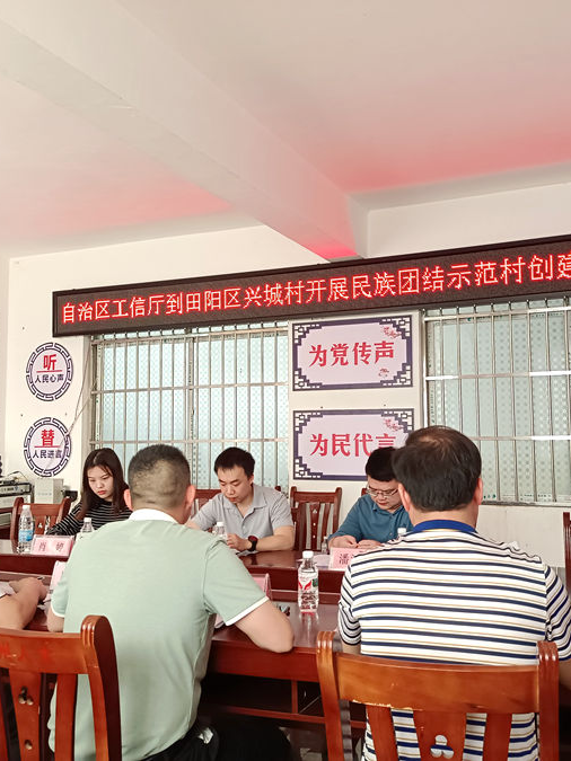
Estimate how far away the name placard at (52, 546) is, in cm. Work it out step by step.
Endpoints: (31, 545), (72, 547)
True size: about 19.4 cm
Size in the image = sqrt((72 - 31)^2 + (547 - 545)^2) = 41 px
Focal length: about 730 px
Depth = focal length * true size / size in the image = 730 * 19.4 / 41 = 345.4 cm
